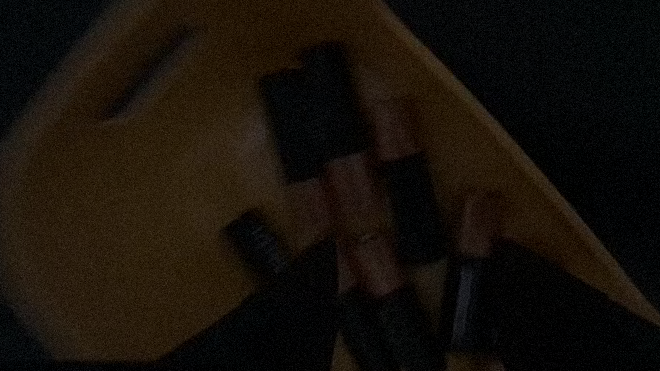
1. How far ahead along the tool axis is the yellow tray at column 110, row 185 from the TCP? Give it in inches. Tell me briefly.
Around 0.8 in to go.
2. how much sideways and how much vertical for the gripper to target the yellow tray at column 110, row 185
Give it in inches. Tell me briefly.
You'd go 3.1 in left and 0.3 in up.
